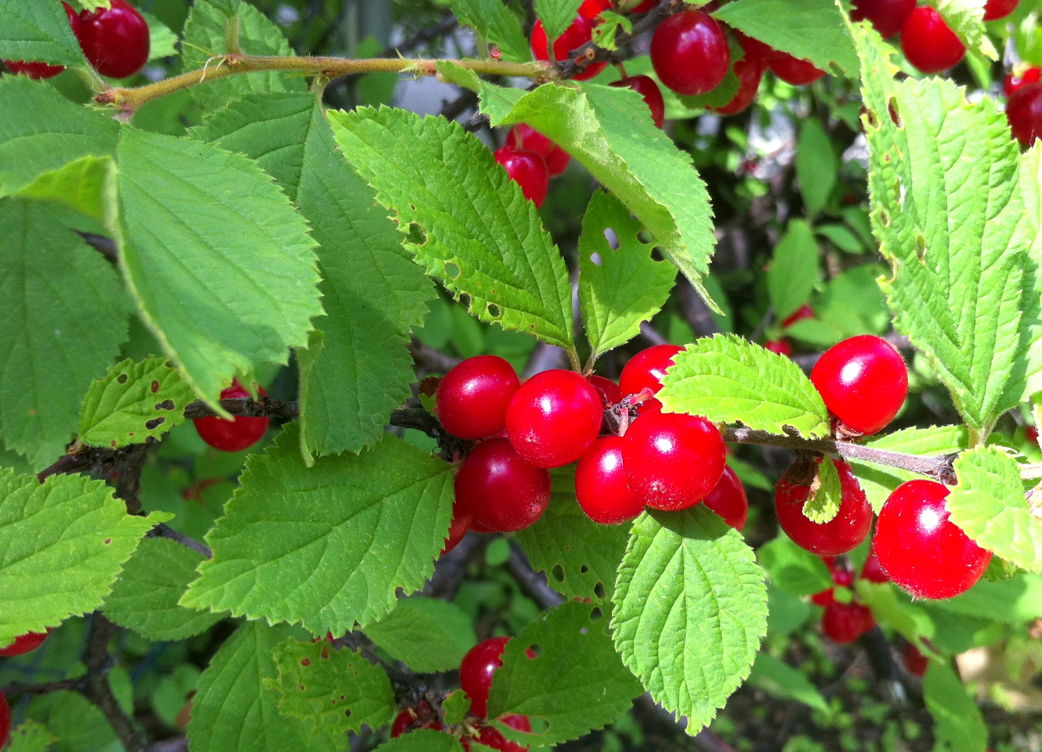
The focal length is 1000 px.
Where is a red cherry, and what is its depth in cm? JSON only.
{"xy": [926, 543], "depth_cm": 9.7}
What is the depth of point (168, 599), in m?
0.160
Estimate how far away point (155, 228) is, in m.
0.098
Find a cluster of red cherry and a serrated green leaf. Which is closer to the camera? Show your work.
Cluster of red cherry: at (478, 701), depth ≈ 15.4 cm
Serrated green leaf: at (327, 535), depth ≈ 10.9 cm
Comparison: 10.9 < 15.4
Answer: serrated green leaf
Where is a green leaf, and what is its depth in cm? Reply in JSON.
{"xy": [948, 228], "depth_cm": 10.0}
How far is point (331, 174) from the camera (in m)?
0.123
